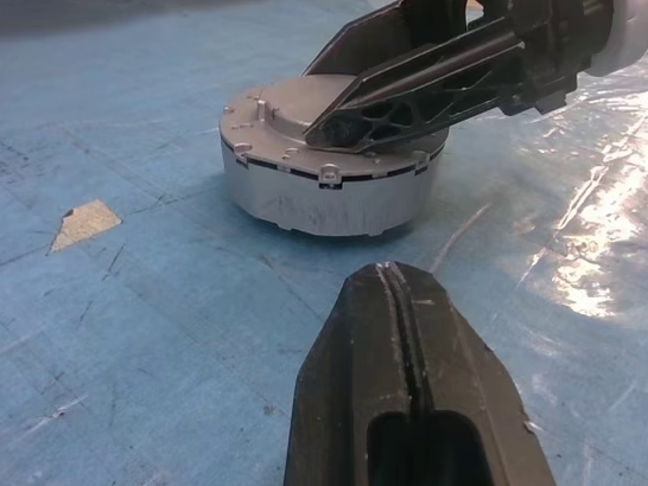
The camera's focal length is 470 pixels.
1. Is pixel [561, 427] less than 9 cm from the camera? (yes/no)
no
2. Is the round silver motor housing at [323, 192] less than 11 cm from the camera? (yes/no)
no
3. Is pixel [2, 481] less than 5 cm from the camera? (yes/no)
no
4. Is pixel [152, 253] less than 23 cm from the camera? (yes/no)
yes
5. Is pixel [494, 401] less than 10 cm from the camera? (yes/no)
yes
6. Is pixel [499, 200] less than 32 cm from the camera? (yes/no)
yes
